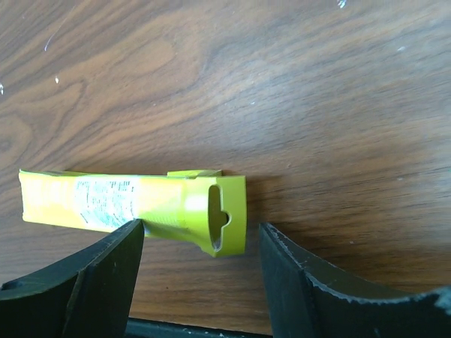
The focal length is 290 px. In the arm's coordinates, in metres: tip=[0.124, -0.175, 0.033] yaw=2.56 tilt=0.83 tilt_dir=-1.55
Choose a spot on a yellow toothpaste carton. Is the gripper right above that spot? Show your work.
Yellow toothpaste carton: pixel (196, 206)
Going straight down, the gripper lands at: (199, 230)
Gap right in the picture ≈ 0.009 m
Gap up in the picture ≈ 0.018 m
Picture right, in the arm's axes = (cos(yaw), sin(yaw)) = (cos(2.56), sin(2.56)) = (-0.836, 0.549)
Picture up, in the arm's axes = (-sin(yaw), cos(yaw)) = (-0.549, -0.836)
Move = gap right × picture right + gap up × picture up = 0.009 × (-0.836, 0.549) + 0.018 × (-0.549, -0.836) = (-0.017, -0.010) m
Target = tip + move = (0.124, -0.175) + (-0.017, -0.010) = (0.107, -0.185) m
Distance to move = √((-0.017)² + (-0.010)²) = 0.01972 m
Lined up (within 0.02 m)? 0.01972 < 0.02, so yes
